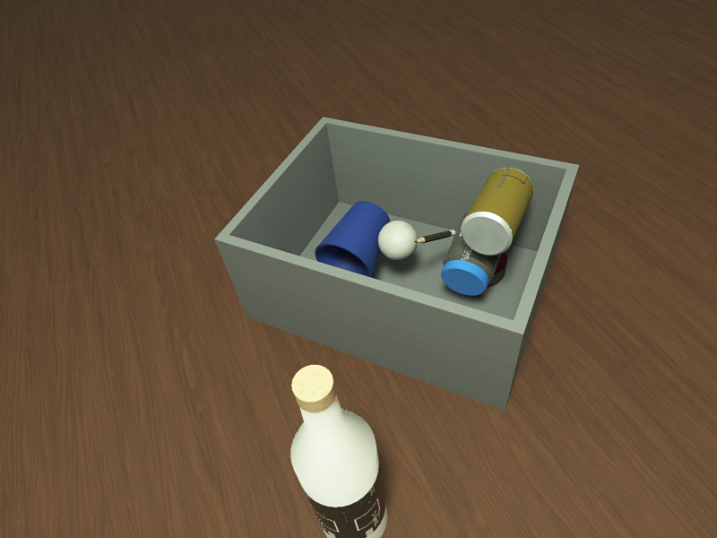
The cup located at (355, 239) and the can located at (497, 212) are 200 millimetres apart.
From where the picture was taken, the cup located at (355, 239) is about 734 millimetres away.
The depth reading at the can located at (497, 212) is 642 millimetres.
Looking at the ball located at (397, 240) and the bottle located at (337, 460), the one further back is the ball.
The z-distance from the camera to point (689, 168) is 942 millimetres.
